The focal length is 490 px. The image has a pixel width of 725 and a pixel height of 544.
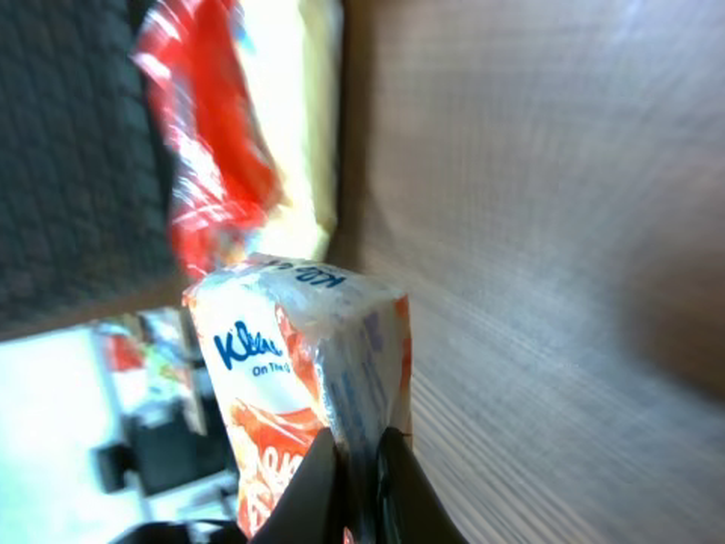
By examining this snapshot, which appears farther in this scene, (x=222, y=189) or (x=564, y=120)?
(x=222, y=189)

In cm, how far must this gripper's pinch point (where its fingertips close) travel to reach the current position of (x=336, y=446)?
1.4

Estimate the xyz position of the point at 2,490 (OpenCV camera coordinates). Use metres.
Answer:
(-1.781, 1.079, 2.394)

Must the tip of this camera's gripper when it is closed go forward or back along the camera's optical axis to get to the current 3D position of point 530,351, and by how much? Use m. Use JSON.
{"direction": "forward", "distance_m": 0.056}

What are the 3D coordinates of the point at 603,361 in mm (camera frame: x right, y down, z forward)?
(63, 24, 129)

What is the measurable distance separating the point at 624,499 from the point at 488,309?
0.215 feet

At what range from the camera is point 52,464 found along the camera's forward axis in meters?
2.472

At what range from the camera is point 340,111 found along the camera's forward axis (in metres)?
0.221

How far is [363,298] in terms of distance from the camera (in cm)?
9.5

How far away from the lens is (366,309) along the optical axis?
0.303 ft

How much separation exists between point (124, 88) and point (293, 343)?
0.465 meters

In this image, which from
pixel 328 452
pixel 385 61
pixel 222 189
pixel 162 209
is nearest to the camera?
pixel 328 452

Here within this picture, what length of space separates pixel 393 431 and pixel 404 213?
0.120 metres

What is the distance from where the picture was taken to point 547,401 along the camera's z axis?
149 mm

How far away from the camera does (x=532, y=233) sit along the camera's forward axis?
14.0 centimetres

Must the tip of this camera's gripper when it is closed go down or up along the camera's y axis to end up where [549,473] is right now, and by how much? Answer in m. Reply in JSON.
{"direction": "down", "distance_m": 0.030}

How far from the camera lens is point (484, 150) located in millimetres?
149

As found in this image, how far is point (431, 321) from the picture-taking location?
19.5 centimetres

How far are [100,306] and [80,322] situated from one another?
0.026m

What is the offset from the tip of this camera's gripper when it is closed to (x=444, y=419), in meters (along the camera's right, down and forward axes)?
(0.035, 0.026, 0.108)

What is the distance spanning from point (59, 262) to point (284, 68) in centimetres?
40.4

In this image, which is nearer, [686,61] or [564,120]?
[686,61]

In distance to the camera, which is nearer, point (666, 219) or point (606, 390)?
point (666, 219)

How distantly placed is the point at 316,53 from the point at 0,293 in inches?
17.09

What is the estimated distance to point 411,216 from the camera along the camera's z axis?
0.192 m

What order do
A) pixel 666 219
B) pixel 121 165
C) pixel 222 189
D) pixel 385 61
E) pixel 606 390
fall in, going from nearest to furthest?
pixel 666 219
pixel 606 390
pixel 385 61
pixel 222 189
pixel 121 165

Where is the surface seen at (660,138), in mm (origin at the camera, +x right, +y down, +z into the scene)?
(63, -28, 103)
